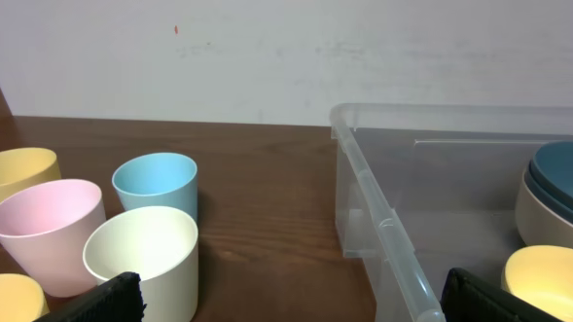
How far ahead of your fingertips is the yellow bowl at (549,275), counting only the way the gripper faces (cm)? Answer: About 11.8cm along the axis.
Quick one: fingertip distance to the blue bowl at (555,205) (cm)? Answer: 29.3cm, roughly.
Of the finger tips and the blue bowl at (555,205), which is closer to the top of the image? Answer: The blue bowl at (555,205) is closer to the top edge than the finger tips.
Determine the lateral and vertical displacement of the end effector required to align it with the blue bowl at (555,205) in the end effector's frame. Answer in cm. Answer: The in-plane displacement from the gripper axis to the blue bowl at (555,205) amounts to 23.3cm right and 7.0cm down.
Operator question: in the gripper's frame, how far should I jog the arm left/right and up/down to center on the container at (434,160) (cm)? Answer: It's 16.4cm right and 6.6cm down in the gripper's frame.
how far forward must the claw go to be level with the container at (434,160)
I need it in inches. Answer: The container at (434,160): 9.9in.
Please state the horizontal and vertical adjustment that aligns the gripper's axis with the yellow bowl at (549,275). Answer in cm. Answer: Shift 21.0cm right and 10.9cm down.
